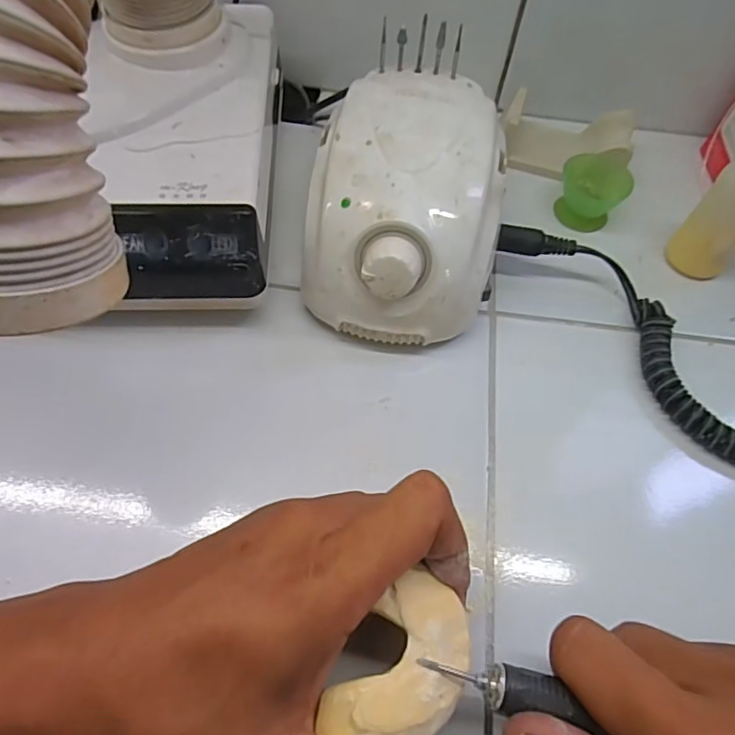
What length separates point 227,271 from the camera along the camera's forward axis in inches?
10.51

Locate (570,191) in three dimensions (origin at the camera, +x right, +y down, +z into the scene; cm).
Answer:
(13.3, -11.6, 35.2)

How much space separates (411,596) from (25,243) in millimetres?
171

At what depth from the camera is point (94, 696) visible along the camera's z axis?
0.542 ft

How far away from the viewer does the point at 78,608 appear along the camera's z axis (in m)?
0.187

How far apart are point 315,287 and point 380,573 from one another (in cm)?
15.9

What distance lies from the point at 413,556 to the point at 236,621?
0.061 metres

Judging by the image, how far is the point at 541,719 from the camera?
172 mm

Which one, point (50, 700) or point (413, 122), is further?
point (413, 122)

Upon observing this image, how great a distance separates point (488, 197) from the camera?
0.272 metres

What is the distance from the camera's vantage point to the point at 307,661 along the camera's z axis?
0.561 feet

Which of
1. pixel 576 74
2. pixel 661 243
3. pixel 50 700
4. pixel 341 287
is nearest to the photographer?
pixel 50 700

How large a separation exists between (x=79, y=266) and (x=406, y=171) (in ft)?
0.517

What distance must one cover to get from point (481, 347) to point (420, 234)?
0.080 metres

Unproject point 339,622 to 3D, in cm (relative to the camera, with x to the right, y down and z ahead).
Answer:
(-0.9, 8.1, 17.0)

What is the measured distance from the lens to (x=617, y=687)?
0.554ft

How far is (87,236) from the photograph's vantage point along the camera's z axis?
0.167 m

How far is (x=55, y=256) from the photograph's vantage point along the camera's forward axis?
161mm

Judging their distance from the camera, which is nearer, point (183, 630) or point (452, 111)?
point (183, 630)

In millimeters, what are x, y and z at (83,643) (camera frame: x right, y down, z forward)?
(-91, 88, 171)

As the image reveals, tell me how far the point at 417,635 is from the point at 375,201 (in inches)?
7.44

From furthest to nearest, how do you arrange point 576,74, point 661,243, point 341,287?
point 576,74
point 661,243
point 341,287

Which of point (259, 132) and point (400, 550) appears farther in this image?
point (259, 132)
